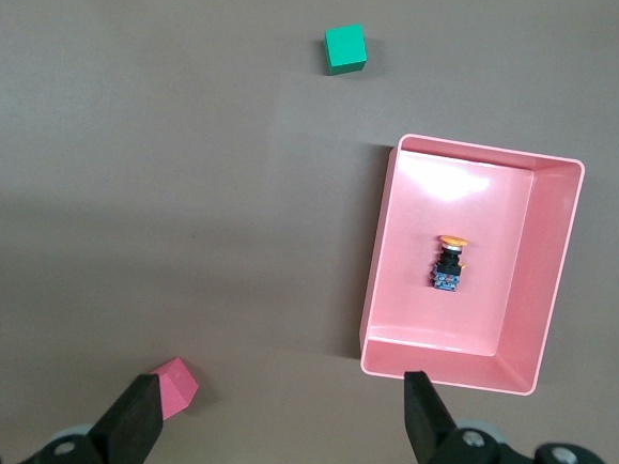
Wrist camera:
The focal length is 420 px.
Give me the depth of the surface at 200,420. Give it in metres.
0.672 m
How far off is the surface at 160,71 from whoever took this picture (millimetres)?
598 mm
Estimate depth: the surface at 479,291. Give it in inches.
25.2 in
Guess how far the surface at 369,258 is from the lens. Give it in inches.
25.1 in
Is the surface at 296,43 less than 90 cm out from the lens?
yes
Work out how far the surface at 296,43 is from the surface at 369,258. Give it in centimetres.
33.5 cm
